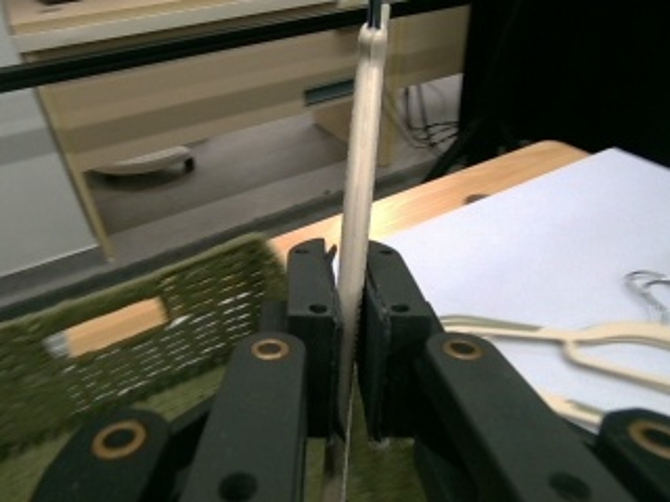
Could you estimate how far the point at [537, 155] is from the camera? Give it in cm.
76.5 cm
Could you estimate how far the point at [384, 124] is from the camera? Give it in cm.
186.1 cm
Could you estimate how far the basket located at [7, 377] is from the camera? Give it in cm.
29.8 cm
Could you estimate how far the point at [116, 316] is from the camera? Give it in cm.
45.3 cm
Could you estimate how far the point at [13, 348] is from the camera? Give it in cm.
29.0 cm
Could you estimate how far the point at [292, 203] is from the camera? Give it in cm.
175.0 cm
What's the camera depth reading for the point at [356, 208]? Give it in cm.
8.5 cm
